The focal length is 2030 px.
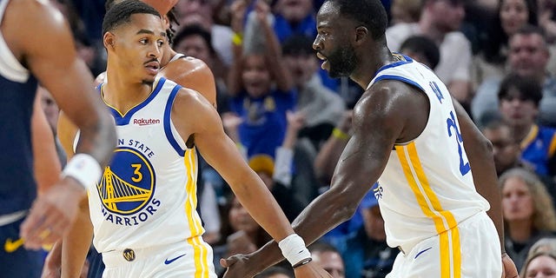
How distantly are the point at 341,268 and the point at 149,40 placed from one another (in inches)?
212

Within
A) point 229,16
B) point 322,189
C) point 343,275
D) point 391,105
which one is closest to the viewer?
point 391,105

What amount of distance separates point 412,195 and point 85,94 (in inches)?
121

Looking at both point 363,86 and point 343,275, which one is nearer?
point 363,86

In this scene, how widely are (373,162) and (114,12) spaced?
1.69m

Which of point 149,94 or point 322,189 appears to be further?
point 322,189

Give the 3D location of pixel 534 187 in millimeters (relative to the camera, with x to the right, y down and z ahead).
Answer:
(2034, 382, 16109)

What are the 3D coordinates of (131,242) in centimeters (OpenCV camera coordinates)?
(-67, 47, 930)

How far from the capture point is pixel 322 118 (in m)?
19.7

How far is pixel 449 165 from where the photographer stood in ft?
30.9

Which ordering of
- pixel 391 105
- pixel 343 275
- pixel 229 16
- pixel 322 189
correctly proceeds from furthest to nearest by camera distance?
pixel 229 16
pixel 322 189
pixel 343 275
pixel 391 105

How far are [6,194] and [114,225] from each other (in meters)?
2.12

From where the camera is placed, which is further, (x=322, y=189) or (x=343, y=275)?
(x=322, y=189)

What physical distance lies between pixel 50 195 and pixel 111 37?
3.92m

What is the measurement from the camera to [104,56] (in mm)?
21594

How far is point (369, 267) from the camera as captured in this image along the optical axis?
16141 mm

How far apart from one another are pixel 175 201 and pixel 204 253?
302mm

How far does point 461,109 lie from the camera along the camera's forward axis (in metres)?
10.5

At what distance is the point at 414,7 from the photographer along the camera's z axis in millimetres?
21500

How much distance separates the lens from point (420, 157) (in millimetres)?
9344

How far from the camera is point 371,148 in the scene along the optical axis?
902 cm

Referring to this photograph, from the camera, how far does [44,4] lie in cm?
675

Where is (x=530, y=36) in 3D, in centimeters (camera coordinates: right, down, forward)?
(246, -99, 1981)
